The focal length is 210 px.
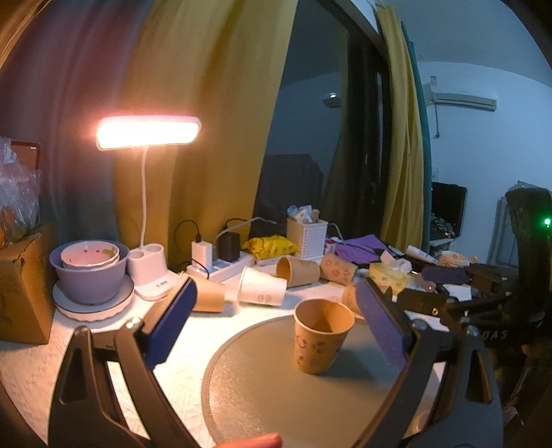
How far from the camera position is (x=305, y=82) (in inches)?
39.47

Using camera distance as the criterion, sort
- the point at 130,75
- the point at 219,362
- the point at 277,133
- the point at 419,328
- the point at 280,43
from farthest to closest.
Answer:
the point at 277,133, the point at 280,43, the point at 130,75, the point at 219,362, the point at 419,328

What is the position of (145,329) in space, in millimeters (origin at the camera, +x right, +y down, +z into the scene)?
(-54, 45, 68)

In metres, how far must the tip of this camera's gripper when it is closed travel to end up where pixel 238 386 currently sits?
0.165

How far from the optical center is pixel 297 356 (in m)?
0.218

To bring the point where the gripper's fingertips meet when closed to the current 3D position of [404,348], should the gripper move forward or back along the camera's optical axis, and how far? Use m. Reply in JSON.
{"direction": "back", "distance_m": 0.071}

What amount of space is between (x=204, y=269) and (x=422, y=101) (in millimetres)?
1515

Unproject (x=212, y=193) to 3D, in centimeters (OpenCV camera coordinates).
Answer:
(-14.0, -6.8, 46.4)

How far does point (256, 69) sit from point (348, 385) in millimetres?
620

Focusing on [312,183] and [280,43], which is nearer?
[280,43]

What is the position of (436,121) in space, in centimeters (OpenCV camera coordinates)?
(165.0, -102.5, 147.4)

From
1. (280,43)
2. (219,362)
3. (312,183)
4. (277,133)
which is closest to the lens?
(219,362)

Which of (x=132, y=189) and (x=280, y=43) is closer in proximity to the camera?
(x=132, y=189)

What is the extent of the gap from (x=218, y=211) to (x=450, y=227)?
5.842ft

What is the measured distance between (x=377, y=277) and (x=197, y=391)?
1.479ft

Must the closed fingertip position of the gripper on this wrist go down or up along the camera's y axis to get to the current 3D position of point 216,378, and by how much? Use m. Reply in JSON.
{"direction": "down", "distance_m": 0.147}

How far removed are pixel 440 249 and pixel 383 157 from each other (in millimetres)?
793

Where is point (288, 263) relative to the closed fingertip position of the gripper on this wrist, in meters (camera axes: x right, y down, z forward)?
(0.032, 0.055, 0.328)

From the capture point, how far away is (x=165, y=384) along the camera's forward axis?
0.532 ft

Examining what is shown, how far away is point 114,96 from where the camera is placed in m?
0.245

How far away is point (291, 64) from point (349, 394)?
1.318m

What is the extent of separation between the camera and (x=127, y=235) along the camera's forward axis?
35.1cm

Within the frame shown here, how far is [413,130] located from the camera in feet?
3.266

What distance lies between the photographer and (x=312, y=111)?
3.540ft

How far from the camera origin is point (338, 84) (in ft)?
3.729

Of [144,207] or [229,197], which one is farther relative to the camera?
[229,197]

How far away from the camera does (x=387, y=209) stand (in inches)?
42.73
